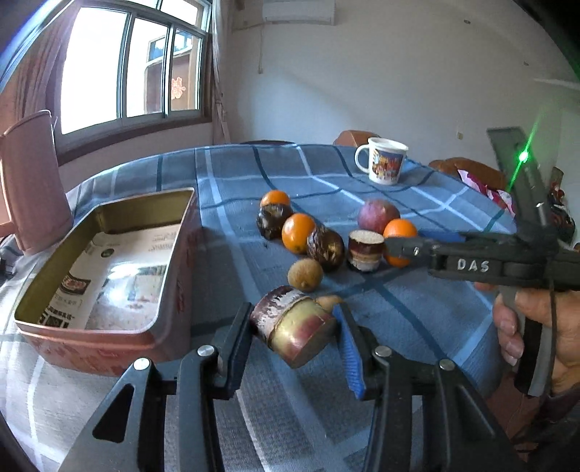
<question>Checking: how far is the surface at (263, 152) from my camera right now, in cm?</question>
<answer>45.0</answer>
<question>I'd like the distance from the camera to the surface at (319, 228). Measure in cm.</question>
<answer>19.8</answer>
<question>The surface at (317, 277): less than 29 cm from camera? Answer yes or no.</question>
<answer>Yes.</answer>
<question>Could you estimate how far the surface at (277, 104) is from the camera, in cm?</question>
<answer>215.3</answer>
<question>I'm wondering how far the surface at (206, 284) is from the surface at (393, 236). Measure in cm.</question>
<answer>16.3</answer>
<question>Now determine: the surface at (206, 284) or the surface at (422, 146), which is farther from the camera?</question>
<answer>surface at (422, 146)</answer>
